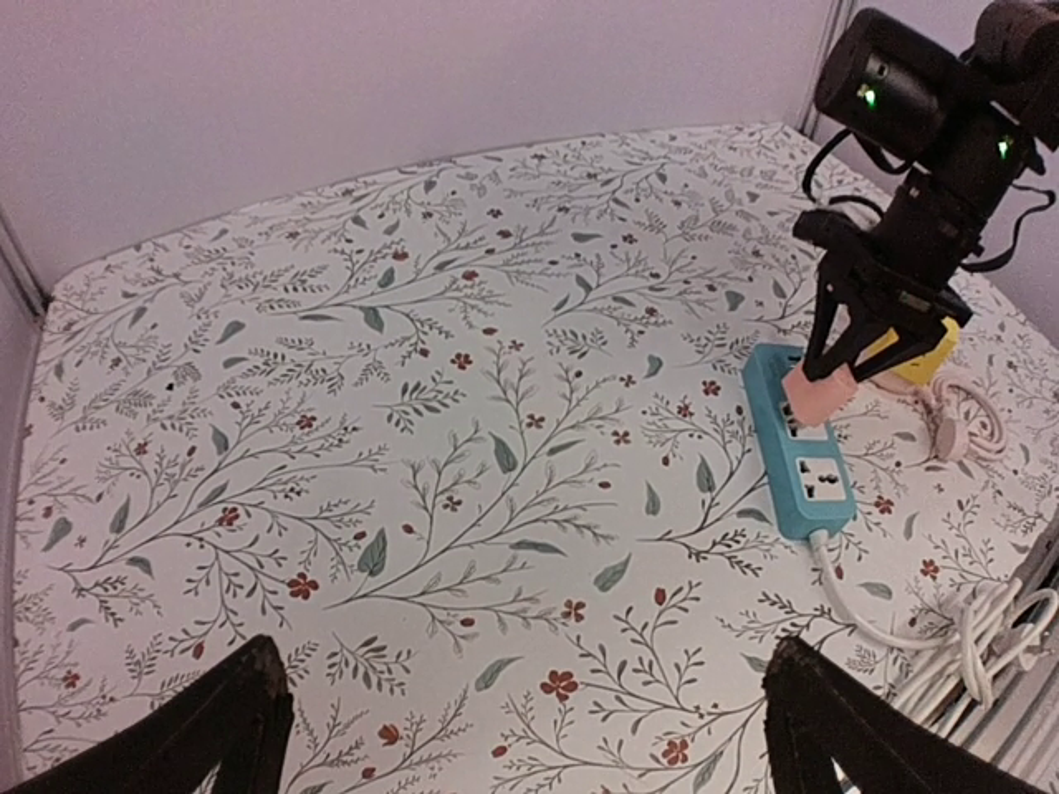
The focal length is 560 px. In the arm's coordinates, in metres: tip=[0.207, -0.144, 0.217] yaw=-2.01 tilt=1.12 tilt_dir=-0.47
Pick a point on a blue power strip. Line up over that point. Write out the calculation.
Blue power strip: at (806, 472)
Where the gripper would land: (498, 746)
Offset right in the picture ≈ 0.204 m
Offset up in the picture ≈ 0.162 m
Picture right, in the arm's axes = (cos(yaw), sin(yaw)) = (cos(-2.01), sin(-2.01)) = (-0.425, -0.905)
Picture up, in the arm's axes = (-sin(yaw), cos(yaw)) = (0.905, -0.425)
Move = offset right × picture right + offset up × picture up = 0.204 × (-0.425, -0.905) + 0.162 × (0.905, -0.425) = (0.060, -0.253) m
New position = tip + move = (0.207, -0.144) + (0.060, -0.253) = (0.267, -0.397) m
Length of the move = √(0.060² + (-0.253)²) = 0.260 m
Lined up before the move (within 0.02 m)? 0.260 ≥ 0.02, so no
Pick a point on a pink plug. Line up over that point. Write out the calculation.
Pink plug: at (814, 401)
Where the gripper would land: (498, 746)
Offset right in the picture ≈ 0.202 m
Offset up in the picture ≈ 0.195 m
Picture right, in the arm's axes = (cos(yaw), sin(yaw)) = (cos(-2.01), sin(-2.01)) = (-0.425, -0.905)
Picture up, in the arm's axes = (-sin(yaw), cos(yaw)) = (0.905, -0.425)
Move = offset right × picture right + offset up × picture up = 0.202 × (-0.425, -0.905) + 0.195 × (0.905, -0.425) = (0.091, -0.266) m
New position = tip + move = (0.207, -0.144) + (0.091, -0.266) = (0.298, -0.410) m
Length of the move = √(0.091² + (-0.266)²) = 0.281 m
Lined up before the move (within 0.02 m)? 0.281 ≥ 0.02, so no
